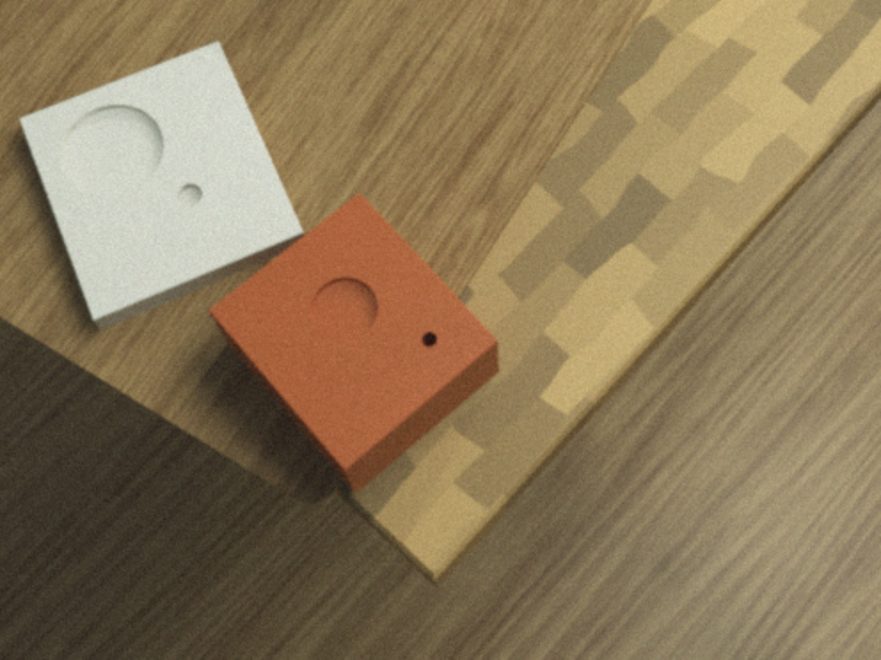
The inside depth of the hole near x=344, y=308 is 0.4 centimeters.
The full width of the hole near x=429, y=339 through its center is 0.7 centimeters.
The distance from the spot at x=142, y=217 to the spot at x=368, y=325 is 13.2 centimeters.
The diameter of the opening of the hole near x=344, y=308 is 2.9 centimeters.
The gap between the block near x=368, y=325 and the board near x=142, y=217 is 1.5 centimeters.
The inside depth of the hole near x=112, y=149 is 0.4 centimeters.
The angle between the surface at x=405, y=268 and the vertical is 90 degrees.
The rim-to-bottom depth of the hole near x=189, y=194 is 0.5 centimeters.
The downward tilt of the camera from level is 71 degrees.
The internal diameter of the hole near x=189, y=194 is 1.2 centimeters.
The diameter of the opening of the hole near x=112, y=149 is 5.0 centimeters.
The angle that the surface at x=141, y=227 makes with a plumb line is 90 degrees.
